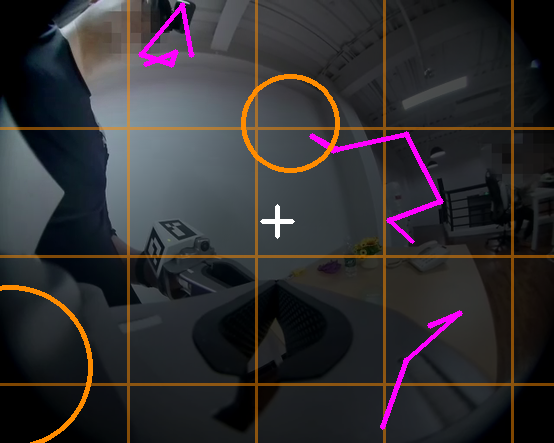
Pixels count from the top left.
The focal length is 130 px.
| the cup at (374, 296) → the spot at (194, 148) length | 1093 mm. |
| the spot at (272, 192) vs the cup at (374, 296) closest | The cup at (374, 296). |
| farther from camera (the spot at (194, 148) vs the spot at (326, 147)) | The spot at (326, 147). |
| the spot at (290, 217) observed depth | 929 mm. |
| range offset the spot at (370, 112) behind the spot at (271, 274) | 1210 mm. |
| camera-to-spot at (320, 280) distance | 696 mm. |
